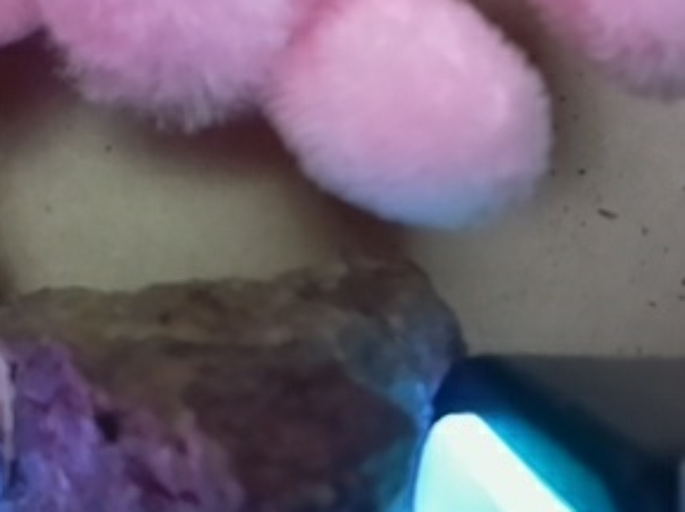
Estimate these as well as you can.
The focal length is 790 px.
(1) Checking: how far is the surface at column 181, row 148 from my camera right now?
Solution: 0.058 m.
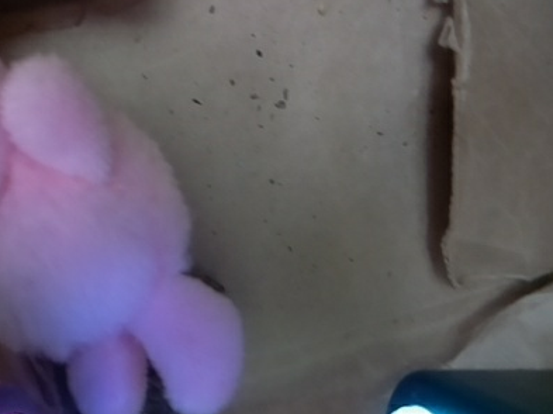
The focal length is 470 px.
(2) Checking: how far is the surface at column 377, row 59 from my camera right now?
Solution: 0.110 m.
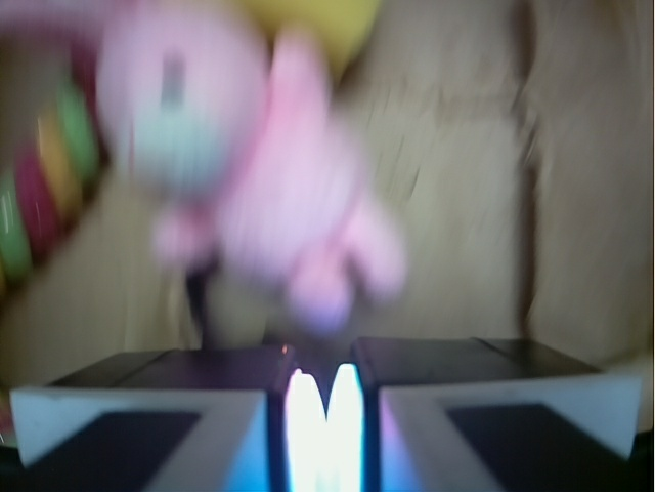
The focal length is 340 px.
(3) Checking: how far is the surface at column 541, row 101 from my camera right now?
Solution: 0.104 m.
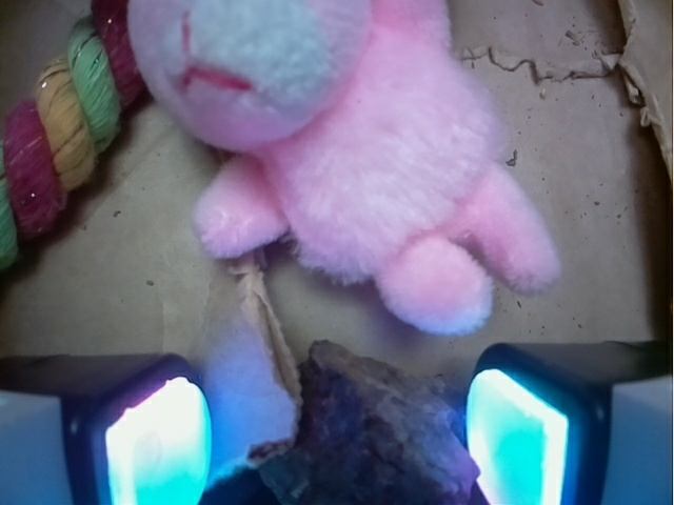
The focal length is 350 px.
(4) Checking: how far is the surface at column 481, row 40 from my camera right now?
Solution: 0.066 m.
